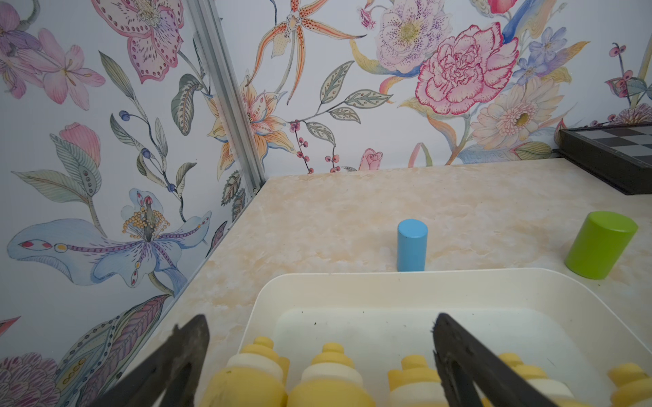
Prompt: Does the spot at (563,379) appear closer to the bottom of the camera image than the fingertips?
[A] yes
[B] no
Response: A

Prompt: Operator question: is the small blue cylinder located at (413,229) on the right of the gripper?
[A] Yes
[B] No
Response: A

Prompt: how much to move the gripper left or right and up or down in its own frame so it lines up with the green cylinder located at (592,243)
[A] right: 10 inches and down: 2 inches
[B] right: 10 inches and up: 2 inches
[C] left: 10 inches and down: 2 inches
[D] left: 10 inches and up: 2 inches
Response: A

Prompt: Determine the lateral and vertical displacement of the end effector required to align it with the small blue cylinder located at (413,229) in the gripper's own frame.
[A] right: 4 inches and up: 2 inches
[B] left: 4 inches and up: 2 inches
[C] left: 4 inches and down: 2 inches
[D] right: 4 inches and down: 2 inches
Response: D

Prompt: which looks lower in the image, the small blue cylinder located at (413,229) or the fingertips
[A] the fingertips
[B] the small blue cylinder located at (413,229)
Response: A

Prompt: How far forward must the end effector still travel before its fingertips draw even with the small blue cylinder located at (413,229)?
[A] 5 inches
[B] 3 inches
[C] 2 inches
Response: A

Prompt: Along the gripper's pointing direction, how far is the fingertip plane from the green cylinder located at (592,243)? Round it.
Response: 4 inches

